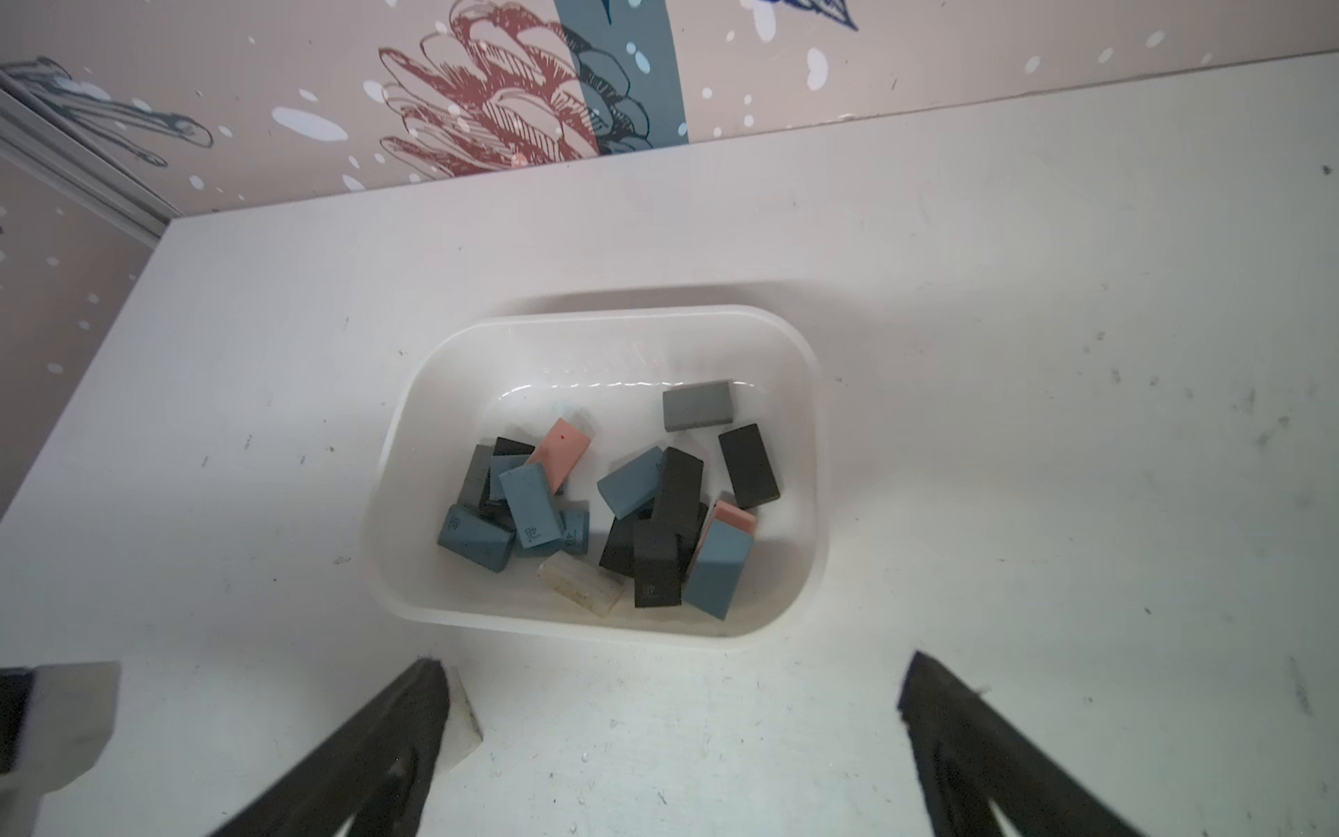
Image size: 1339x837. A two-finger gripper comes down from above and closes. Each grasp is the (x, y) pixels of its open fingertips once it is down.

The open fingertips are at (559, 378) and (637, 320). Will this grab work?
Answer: No

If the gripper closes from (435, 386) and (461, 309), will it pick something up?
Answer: No

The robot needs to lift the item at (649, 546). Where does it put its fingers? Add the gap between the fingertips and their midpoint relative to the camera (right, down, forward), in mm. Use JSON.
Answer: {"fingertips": [[502, 655], [567, 483]], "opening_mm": 89, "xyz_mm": [-74, 77, 260]}

